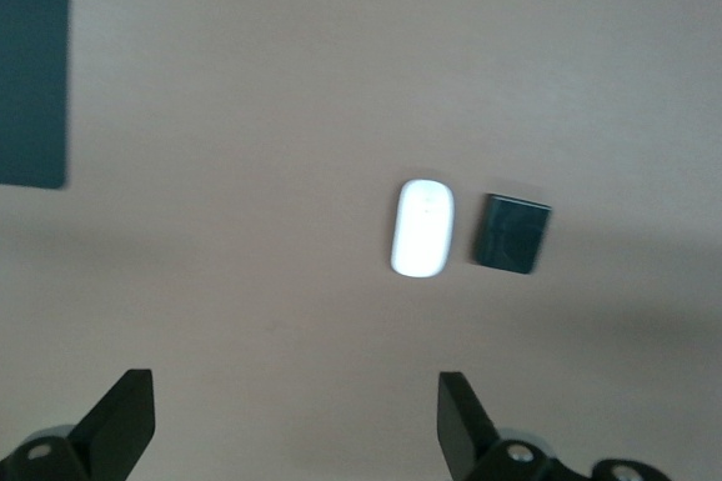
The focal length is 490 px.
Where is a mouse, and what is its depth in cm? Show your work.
Pixel: (422, 229)
Endpoints: (417, 277), (429, 180)
Span in the image = √((429 − 417)² + (277 − 180)²) = 98 px
Real span ≈ 11.4 cm
Depth = focal length × real span / span in the image = 490 × 11.4 / 98 = 57.0 cm
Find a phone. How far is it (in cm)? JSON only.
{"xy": [512, 233], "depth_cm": 56.2}
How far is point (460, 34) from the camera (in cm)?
52.8
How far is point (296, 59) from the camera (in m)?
0.523
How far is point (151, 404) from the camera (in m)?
0.160
